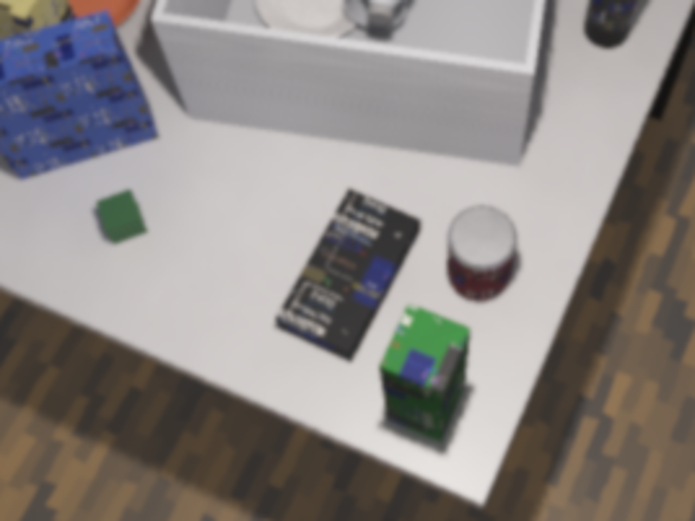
Q1. Which sits further from the lens, the spot at pixel x=346, y=454 or the block near x=120, y=216?
(A) the block near x=120, y=216
(B) the spot at pixel x=346, y=454
A1. (B)

Q2. Depth reading at the can near x=481, y=252?
(A) 0.6 m
(B) 1.2 m
(C) 4.7 m
(D) 2.4 m
A2. (B)

Q3. Give an estimate of the distance between the box near x=55, y=94 and the can near x=481, y=252.
(A) 0.5 m
(B) 1.0 m
A3. (A)

Q4. Could you check if the box near x=55, y=94 is closer to the camera than 3 m?
(A) Yes
(B) No
A4. (A)

Q5. Is the spot at pixel x=94, y=156 at a shallower depth than the spot at pixel x=195, y=27?
(A) No
(B) Yes
A5. (A)

Q6. What is the Euclidean distance between the spot at pixel x=27, y=3 and the spot at pixel x=188, y=92?
(A) 0.5 m
(B) 0.2 m
(C) 0.3 m
A6. (B)

Q7. From the block near x=120, y=216, how far is the spot at pixel x=94, y=156?
(A) 0.1 m
(B) 0.2 m
A7. (A)

Q8. Find the distance between the spot at pixel x=188, y=92 and the camera.
(A) 1.3 m
(B) 3.0 m
(C) 2.0 m
A8. (A)

